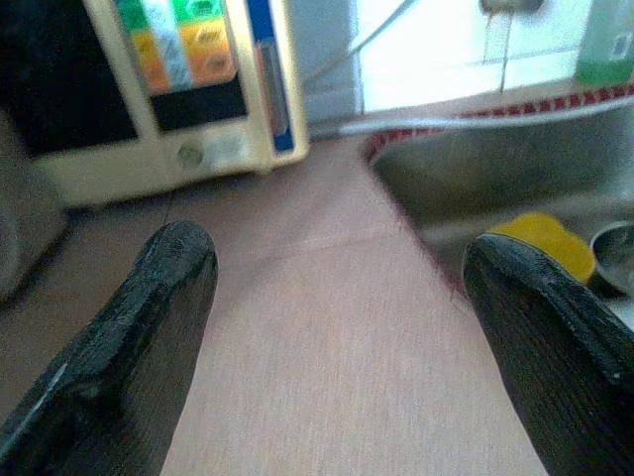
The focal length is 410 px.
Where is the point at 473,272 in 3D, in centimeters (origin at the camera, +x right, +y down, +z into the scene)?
(3.6, 0.8, 9.6)

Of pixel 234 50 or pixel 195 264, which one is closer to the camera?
pixel 195 264

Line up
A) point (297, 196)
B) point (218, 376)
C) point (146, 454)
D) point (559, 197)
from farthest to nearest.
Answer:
point (559, 197), point (297, 196), point (218, 376), point (146, 454)

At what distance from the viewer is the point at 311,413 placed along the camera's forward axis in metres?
0.168

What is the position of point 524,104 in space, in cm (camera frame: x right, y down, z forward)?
(23.2, -15.2, 45.3)

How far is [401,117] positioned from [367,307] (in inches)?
11.97

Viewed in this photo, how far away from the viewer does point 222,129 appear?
305 millimetres

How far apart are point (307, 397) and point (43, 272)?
21.6cm

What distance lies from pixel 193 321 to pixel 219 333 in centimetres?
13.7

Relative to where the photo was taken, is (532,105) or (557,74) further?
(557,74)

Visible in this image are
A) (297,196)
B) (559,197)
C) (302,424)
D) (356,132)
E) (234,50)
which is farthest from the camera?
(559,197)

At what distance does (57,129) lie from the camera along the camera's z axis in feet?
0.917

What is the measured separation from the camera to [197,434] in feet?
0.544

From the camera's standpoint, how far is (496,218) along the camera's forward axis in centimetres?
48.6

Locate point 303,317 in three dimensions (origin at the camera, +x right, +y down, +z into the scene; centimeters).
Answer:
(-0.9, 4.3, 21.5)

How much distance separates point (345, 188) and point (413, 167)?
143mm

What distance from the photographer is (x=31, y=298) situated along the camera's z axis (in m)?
0.253

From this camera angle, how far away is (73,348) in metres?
0.061

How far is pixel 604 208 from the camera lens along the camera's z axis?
0.495 meters

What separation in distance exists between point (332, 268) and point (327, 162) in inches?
6.17

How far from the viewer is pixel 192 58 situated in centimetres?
27.5

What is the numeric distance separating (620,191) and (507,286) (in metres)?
0.537
